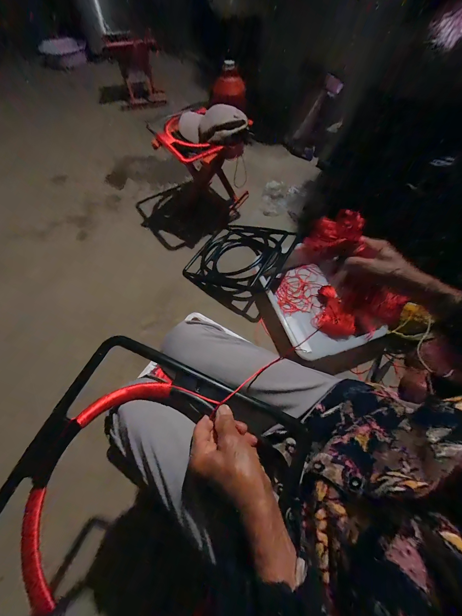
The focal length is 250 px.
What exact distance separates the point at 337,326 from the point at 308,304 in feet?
0.409

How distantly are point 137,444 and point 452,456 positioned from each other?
32.1 centimetres

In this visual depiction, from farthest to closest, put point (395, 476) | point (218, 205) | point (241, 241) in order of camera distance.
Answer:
point (218, 205) → point (241, 241) → point (395, 476)

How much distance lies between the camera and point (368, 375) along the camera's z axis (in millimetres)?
766

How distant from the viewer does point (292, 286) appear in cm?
93.6

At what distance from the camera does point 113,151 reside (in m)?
1.235

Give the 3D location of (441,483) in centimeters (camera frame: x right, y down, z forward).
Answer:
(15.4, 12.9, 18.1)

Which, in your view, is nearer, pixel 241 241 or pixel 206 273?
pixel 206 273

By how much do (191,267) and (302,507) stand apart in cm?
83.1

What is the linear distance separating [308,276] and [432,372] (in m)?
0.473

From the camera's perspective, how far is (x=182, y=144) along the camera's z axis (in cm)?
89.1

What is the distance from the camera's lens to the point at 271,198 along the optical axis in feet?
3.879

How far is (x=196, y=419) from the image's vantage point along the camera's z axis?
34.4 cm

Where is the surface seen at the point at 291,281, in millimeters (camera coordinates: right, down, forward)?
(231, -101, 943)

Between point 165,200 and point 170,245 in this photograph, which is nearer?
point 170,245

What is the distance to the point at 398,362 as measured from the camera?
0.767 m

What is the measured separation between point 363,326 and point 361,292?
0.113 m

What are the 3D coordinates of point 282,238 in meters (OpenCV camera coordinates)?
(0.202, -0.274, 0.966)

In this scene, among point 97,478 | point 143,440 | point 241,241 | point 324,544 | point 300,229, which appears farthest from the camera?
point 241,241

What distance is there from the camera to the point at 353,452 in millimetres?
268

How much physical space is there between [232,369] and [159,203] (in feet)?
3.669

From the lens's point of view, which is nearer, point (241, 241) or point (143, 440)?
point (143, 440)

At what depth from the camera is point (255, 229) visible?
104.8 centimetres
